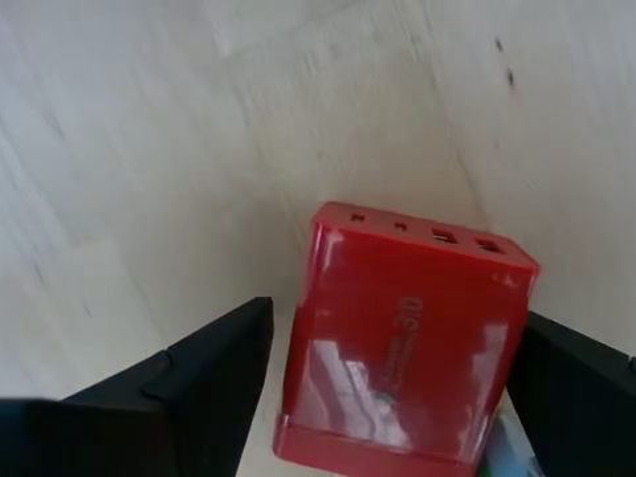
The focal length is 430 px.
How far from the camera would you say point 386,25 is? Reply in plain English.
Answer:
Close to 95 mm.
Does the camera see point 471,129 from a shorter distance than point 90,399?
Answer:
No.
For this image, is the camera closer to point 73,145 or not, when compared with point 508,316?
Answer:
No.
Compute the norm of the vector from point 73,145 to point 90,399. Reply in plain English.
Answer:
Roughly 78 mm in a straight line.
